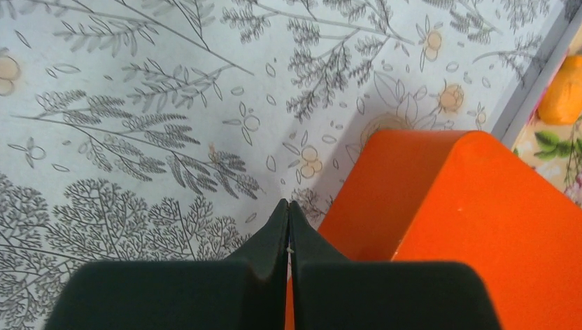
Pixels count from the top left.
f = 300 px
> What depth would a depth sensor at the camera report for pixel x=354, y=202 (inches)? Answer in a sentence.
That's 6.2 inches.
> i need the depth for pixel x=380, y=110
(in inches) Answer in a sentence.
That's 7.1 inches.
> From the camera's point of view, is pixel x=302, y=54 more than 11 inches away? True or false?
False.
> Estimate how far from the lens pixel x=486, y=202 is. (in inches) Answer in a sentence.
I'd estimate 5.0 inches.
